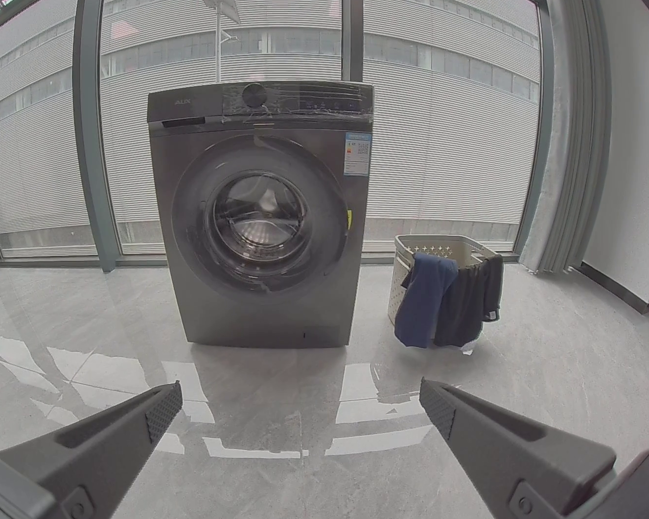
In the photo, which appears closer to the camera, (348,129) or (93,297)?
(348,129)

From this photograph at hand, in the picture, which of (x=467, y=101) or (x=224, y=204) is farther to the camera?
(x=467, y=101)

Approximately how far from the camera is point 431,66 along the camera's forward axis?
1.213 m

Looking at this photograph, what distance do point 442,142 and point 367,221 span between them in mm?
681

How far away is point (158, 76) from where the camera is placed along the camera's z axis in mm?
1003

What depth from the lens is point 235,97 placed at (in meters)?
0.522

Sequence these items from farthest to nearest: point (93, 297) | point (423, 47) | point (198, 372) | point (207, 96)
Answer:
point (423, 47)
point (93, 297)
point (198, 372)
point (207, 96)

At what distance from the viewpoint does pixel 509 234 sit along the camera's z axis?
1.773 m

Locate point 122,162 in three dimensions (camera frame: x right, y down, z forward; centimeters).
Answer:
(-116.9, -57.7, 115.9)

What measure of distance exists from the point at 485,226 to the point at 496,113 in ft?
2.571

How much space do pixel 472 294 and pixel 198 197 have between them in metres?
0.927

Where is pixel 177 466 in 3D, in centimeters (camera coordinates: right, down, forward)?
(-34.0, 50.9, 44.8)

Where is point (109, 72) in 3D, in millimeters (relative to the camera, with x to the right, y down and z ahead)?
(-1187, -1081, 922)

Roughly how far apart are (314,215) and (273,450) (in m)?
0.621

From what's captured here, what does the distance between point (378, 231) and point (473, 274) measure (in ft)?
2.703

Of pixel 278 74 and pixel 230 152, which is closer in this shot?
pixel 230 152

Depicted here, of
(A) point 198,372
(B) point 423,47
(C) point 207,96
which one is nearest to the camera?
(C) point 207,96

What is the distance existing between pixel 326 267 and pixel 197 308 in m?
0.443

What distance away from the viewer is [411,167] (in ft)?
4.779

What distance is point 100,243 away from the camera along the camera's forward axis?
1189 mm

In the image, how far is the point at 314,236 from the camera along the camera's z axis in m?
0.704

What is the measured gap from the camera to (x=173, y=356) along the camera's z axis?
0.771m

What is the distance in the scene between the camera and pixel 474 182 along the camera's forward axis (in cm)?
155.4
